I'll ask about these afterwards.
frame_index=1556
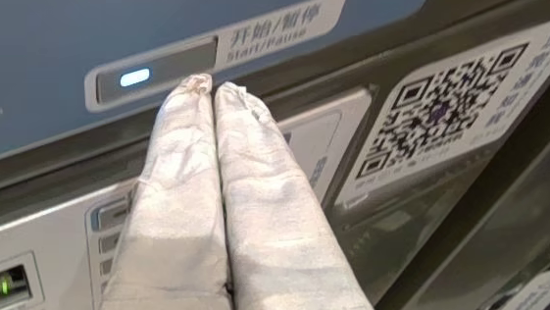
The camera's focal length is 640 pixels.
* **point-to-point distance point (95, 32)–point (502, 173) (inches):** 15
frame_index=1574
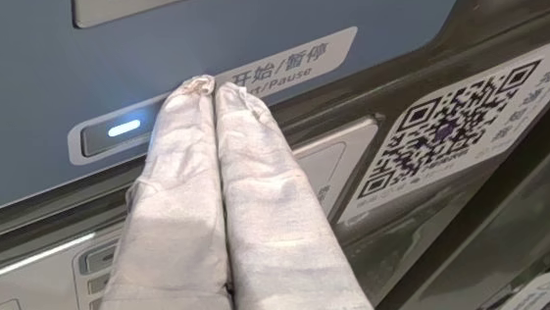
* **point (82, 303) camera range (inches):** 7
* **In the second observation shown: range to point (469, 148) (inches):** 11
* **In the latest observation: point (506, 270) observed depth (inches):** 20
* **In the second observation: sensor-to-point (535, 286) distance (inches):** 21
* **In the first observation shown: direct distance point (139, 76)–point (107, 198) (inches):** 2
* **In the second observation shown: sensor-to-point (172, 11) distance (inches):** 4
